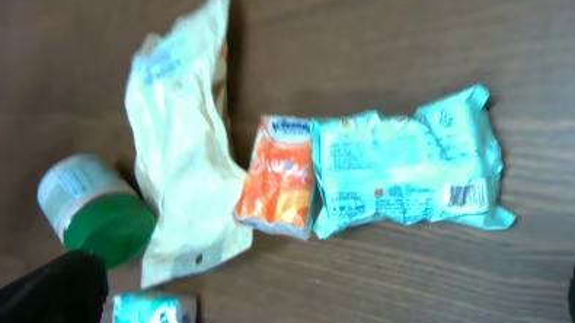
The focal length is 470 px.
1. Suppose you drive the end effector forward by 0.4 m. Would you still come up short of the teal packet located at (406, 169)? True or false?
False.
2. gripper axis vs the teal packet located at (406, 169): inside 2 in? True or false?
False.
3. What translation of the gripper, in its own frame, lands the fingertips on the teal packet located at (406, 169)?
Right 0.035 m, down 0.083 m, forward 0.171 m.
